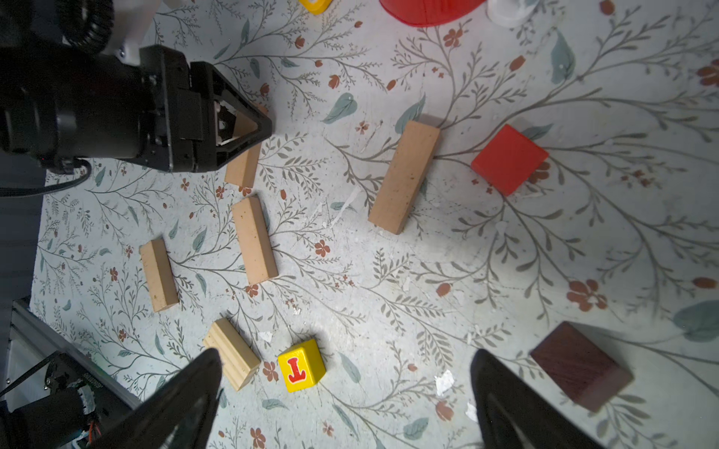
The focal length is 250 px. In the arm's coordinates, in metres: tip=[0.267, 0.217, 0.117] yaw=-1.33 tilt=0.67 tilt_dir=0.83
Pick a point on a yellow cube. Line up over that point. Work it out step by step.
Yellow cube: pixel (302, 365)
Where the gripper would land: (401, 299)
Gap right in the image ≈ -0.077 m
Gap up in the image ≈ -0.051 m
Image right, in the arm's axes = (cos(yaw), sin(yaw)) = (cos(-1.33), sin(-1.33)) = (0.238, -0.971)
Image up, in the arm's axes = (-sin(yaw), cos(yaw)) = (0.971, 0.238)
Move = gap right · image right + gap up · image up = -0.077 · (0.238, -0.971) + (-0.051) · (0.971, 0.238) = (-0.068, 0.063) m
New position = tip + move = (0.267, 0.217) + (-0.068, 0.063) = (0.199, 0.280) m
Distance to move = √((-0.068)² + 0.063²) = 0.093 m
Lined up before the move (within 0.02 m)? 0.093 ≥ 0.02, so no
